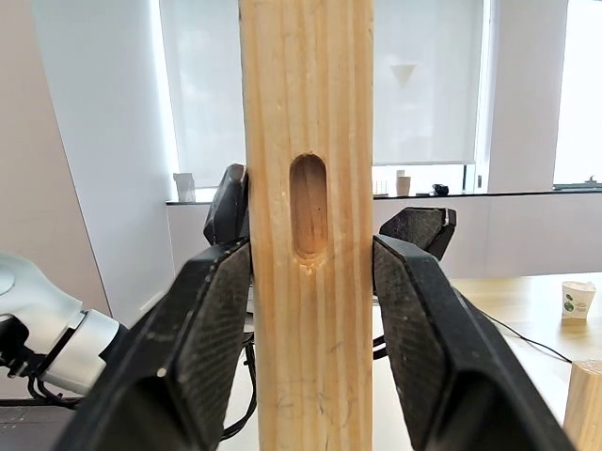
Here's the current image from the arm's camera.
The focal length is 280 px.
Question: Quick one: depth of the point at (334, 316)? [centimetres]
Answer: Somewhere near 9.8 cm.

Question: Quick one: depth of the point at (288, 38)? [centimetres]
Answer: Somewhere near 8.8 cm.

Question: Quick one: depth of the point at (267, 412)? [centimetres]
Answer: Somewhere near 10.4 cm.

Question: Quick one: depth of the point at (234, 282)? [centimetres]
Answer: Somewhere near 8.1 cm.

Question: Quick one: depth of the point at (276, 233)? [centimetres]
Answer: Somewhere near 9.3 cm.

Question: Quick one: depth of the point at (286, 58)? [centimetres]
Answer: Somewhere near 8.8 cm.

